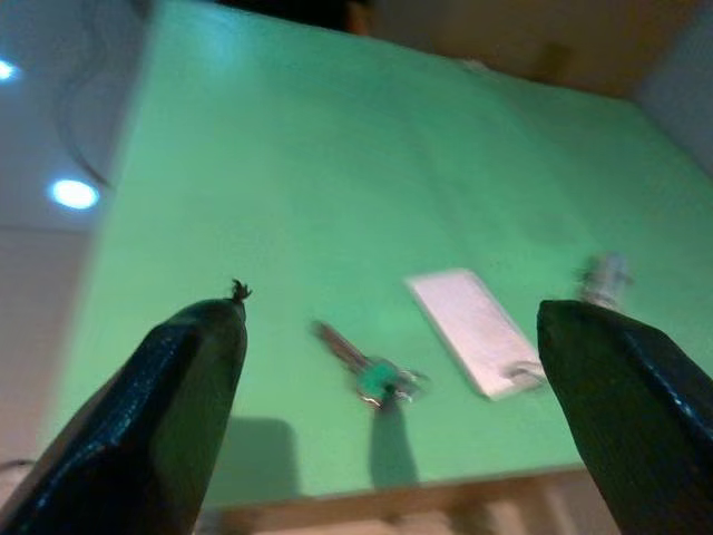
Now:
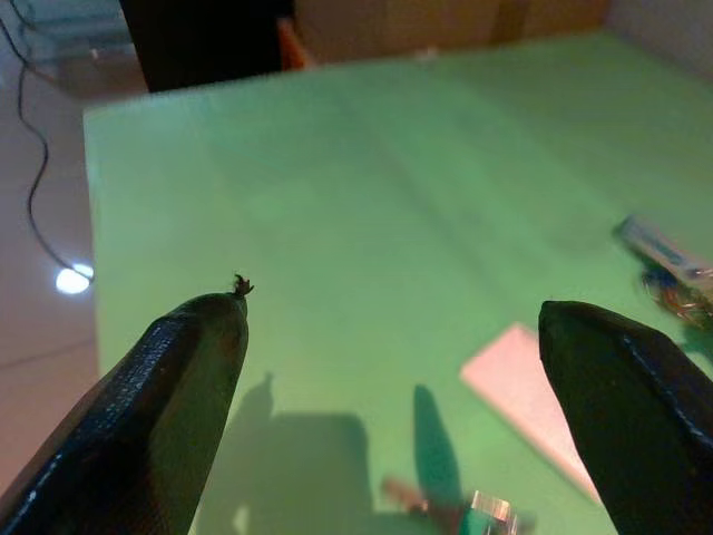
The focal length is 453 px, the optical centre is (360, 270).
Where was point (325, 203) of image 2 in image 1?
[343, 134]
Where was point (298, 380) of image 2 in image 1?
[272, 236]
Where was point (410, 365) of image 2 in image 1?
[368, 260]
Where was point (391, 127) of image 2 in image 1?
[419, 104]
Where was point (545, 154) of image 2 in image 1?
[541, 169]
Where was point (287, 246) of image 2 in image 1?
[299, 150]
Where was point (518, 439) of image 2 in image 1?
[434, 336]
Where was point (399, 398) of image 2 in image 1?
[350, 277]
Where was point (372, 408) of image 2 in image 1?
[325, 275]
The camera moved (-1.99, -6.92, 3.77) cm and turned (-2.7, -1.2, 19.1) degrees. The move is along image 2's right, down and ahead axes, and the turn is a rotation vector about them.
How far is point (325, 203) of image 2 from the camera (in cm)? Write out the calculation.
Match in image 1: (343, 134)
Lens distortion: small
Without the rotation = (343, 134) rotated by (2.7, 1.2, -19.1) degrees = (304, 123)
Shift in y = 123 - 203 = -80 px
Pixels from centre = 123 - 270 = -147 px
Depth = (focal length * move down - pixels from centre * move ahead) / shift = (453 * (-6.92) - (-147) * 3.77) / (-80) = (-3134.76 - (-554.19)) / (-80) = -2580.57 / (-80) = 32.3 cm
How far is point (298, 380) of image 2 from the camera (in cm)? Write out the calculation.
Match in image 1: (272, 236)
Lens distortion: small
Without the rotation = (272, 236) rotated by (2.7, 1.2, -19.1) degrees = (272, 244)
Shift in y = 244 - 380 = -136 px
Pixels from centre = 244 - 270 = -26 px
Depth = (focal length * move down - pixels from centre * move ahead) / shift = (453 * (-6.92) - (-26) * 3.77) / (-136) = (-3134.76 - (-98.02)) / (-136) = -3036.74 / (-136) = 22.3 cm
